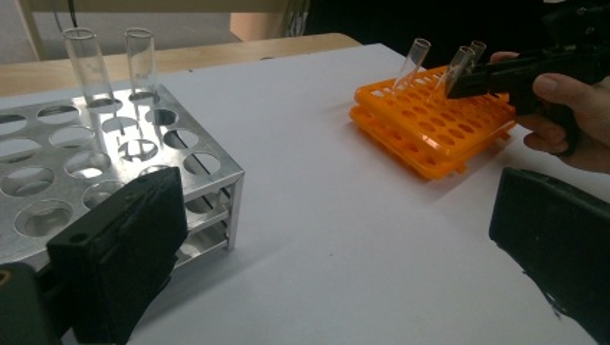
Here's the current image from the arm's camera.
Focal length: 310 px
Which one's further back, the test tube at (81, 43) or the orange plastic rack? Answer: the orange plastic rack
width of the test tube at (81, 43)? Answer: 0.6 inches
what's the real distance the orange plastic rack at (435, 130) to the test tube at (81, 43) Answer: 11.2 inches
